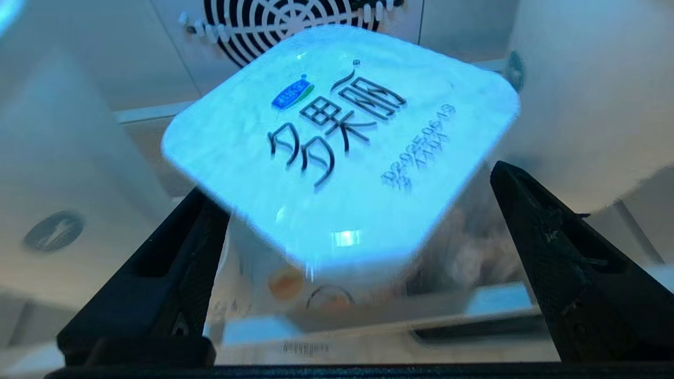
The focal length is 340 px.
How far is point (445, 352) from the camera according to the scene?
240mm

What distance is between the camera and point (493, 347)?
23.8cm

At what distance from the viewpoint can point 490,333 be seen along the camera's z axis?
0.243m

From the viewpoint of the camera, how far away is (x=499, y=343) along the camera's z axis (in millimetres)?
239

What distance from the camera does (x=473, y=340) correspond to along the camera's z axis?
24.2 cm

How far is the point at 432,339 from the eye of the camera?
245 millimetres
